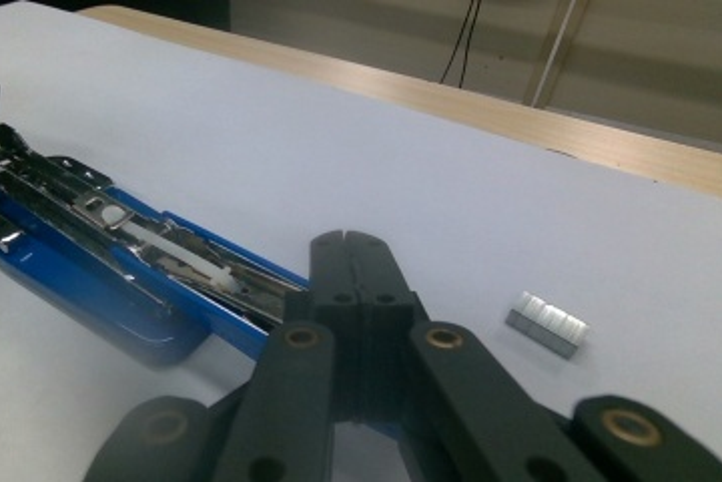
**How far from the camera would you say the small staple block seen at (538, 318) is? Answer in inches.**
around 6.1 inches

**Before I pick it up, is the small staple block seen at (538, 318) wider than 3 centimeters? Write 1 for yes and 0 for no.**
0

